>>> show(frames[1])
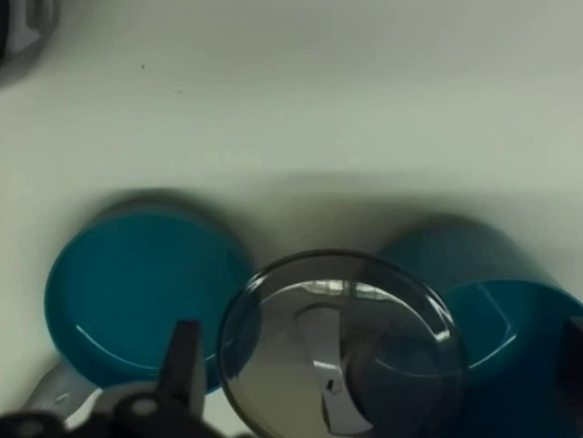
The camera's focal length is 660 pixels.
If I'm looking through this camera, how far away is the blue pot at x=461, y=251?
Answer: Roughly 31.5 centimetres from the viewpoint.
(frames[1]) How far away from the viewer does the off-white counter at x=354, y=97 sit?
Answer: Somewhere near 32.9 centimetres.
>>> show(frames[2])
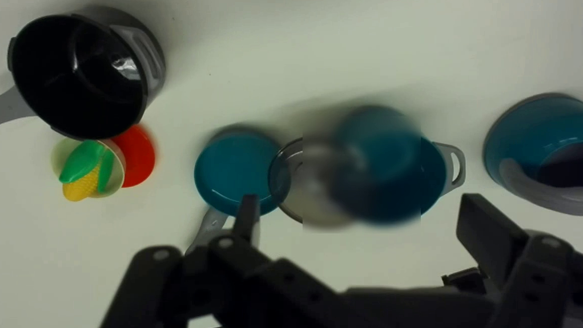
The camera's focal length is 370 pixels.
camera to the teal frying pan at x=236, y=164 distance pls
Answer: Roughly 44.8 centimetres.
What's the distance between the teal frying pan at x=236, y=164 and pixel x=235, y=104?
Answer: Around 7.7 centimetres, point to point.
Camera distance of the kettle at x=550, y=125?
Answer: That's 38.7 centimetres.
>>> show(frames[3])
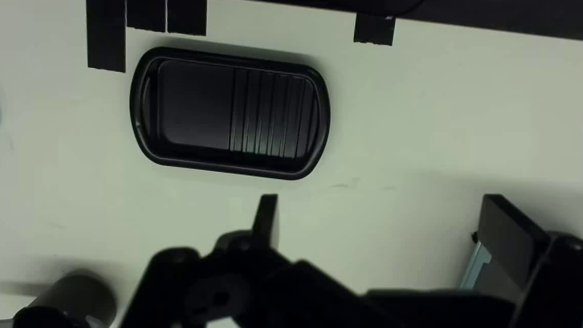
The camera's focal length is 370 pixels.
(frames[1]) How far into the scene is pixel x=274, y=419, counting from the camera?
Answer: Estimated at 31.0 centimetres.
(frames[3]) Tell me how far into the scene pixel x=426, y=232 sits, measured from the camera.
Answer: Its depth is about 55.3 centimetres.
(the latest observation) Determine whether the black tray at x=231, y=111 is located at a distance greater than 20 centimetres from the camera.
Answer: yes
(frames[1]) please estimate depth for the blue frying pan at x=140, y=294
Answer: Estimated at 35.5 centimetres.
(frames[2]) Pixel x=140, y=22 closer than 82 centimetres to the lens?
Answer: yes
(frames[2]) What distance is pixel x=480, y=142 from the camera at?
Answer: That's 44.3 centimetres.
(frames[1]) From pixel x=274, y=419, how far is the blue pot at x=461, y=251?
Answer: The distance is about 12.0 centimetres.
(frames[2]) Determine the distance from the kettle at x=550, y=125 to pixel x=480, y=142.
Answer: It's about 7.3 centimetres.
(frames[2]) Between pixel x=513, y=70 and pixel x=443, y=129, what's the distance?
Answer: I get 9.2 centimetres.
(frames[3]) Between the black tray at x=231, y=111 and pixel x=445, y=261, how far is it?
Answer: About 39.1 centimetres.
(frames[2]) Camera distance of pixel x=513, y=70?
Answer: The camera is 40.3 centimetres from pixel x=513, y=70.
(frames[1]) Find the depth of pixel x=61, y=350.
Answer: Roughly 34.0 centimetres from the viewpoint.
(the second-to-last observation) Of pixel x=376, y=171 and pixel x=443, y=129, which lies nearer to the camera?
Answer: Pixel x=376, y=171 is the nearer one.
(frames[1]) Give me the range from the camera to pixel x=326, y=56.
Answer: The depth is 32.1 centimetres.
